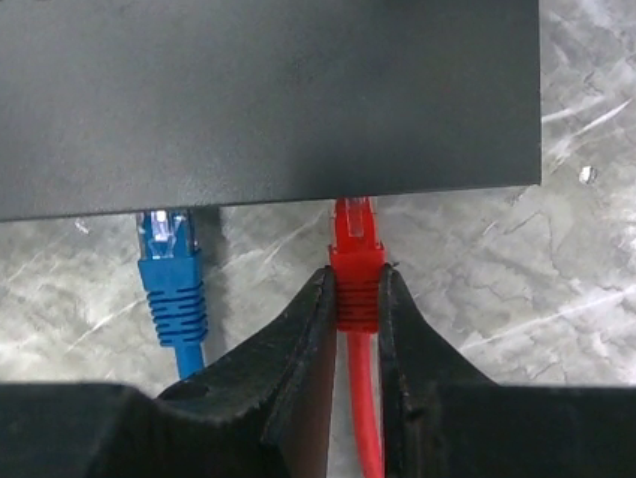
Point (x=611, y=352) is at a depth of 163 millimetres.
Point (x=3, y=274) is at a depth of 157 millimetres.
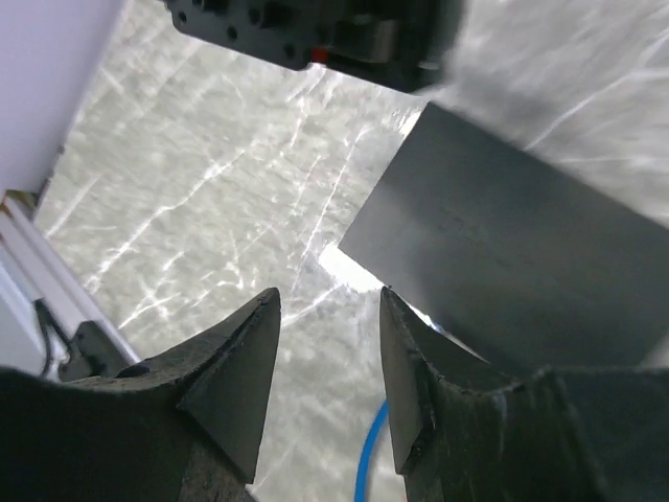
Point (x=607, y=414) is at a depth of 32 millimetres.
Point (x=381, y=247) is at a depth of 237 millimetres.
